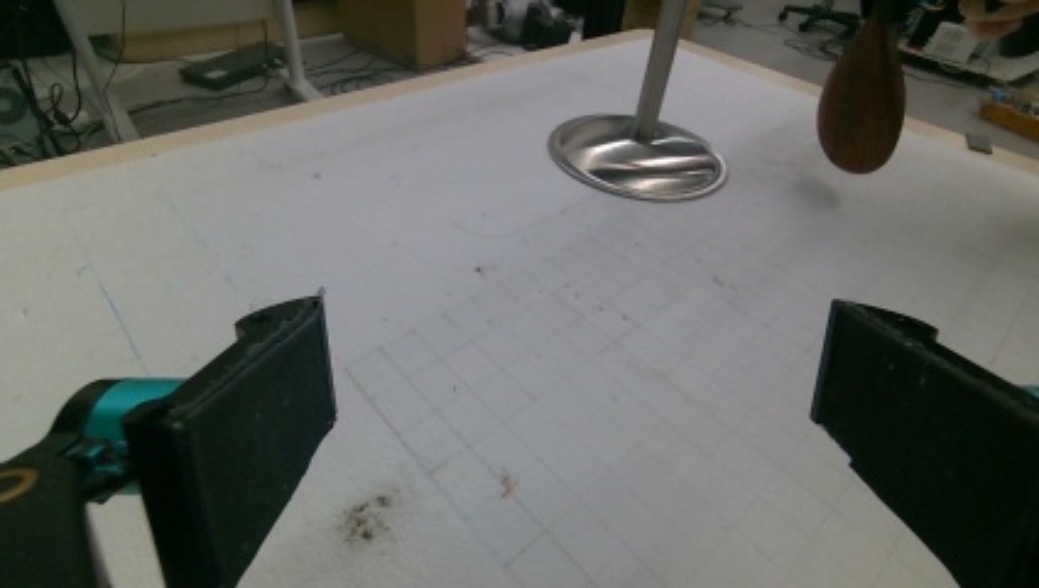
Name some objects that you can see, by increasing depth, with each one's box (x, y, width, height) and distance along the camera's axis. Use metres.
- black electronic device: [0, 296, 336, 292]; 0.066 m
- white desk: [0, 34, 1039, 554]; 0.261 m
- brown wooden spoon: [816, 0, 91, 174]; 0.370 m
- silver metal stand: [549, 0, 179, 201]; 0.439 m
- silver metal stand: [54, 0, 86, 142]; 1.587 m
- silver metal stand: [277, 0, 46, 103]; 1.876 m
- black electronic device: [179, 42, 105, 49]; 1.970 m

